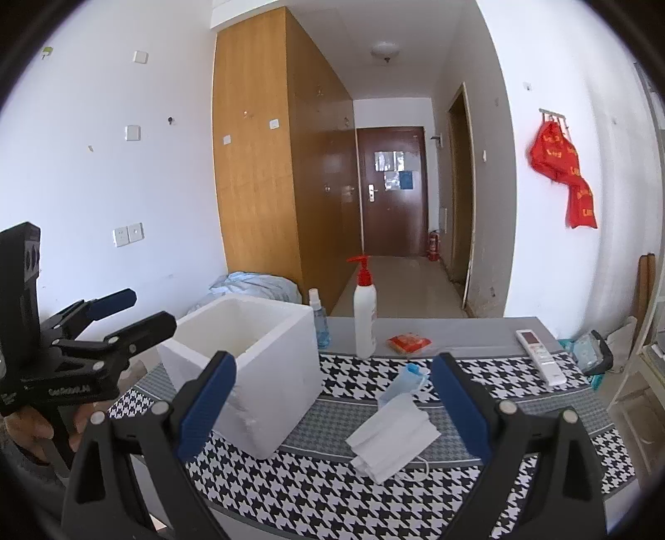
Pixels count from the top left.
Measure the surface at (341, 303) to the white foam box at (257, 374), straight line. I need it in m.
Somewhere around 2.26 m.
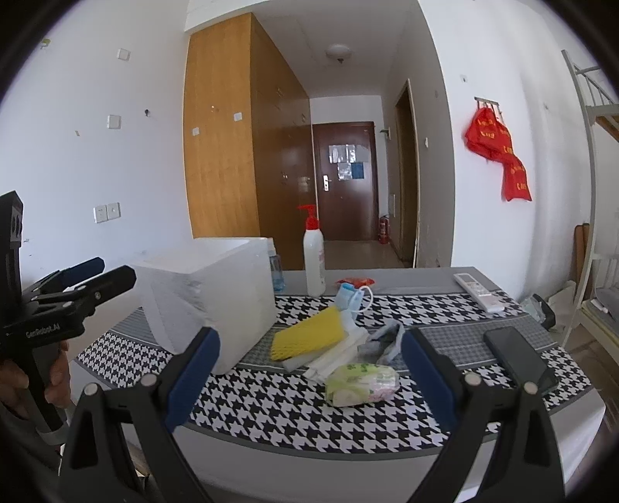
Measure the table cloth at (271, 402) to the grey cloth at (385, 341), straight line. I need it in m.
Somewhere around 0.18 m.
